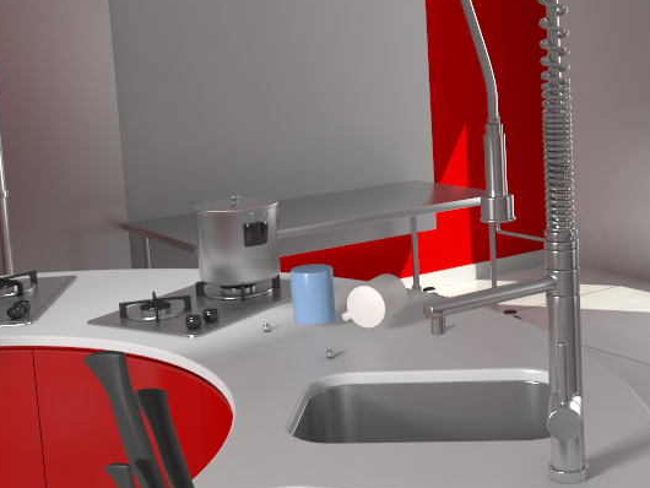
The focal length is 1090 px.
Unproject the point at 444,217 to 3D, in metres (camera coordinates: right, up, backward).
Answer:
(0.67, 0.15, -6.09)

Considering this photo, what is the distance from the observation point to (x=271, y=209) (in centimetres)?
237

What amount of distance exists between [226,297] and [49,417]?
1.43ft

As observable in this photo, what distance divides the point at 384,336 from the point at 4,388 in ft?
2.60

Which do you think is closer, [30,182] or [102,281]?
[102,281]

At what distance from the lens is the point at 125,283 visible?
2624 millimetres

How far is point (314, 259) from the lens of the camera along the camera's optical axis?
224 inches

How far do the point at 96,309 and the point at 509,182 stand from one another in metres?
4.25

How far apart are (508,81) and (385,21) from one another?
44.9 inches

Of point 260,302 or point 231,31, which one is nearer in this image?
point 260,302

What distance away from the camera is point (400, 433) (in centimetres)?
184

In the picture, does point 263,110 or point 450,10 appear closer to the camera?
point 263,110

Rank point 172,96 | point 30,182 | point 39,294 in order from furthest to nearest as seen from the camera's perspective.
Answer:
point 172,96 → point 30,182 → point 39,294

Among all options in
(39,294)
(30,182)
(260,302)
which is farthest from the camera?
(30,182)

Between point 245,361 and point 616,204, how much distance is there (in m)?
4.51

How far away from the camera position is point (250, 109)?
5.05m

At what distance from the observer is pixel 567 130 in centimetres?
127

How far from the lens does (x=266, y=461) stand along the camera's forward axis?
1479mm

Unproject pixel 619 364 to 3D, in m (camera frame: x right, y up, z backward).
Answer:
(1.24, -0.51, -4.56)

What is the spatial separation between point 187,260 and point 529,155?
7.76ft

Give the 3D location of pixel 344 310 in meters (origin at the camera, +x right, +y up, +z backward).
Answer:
(0.04, -0.14, -2.24)

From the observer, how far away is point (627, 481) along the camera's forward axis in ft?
4.38

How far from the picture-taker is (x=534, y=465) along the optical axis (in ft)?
4.60
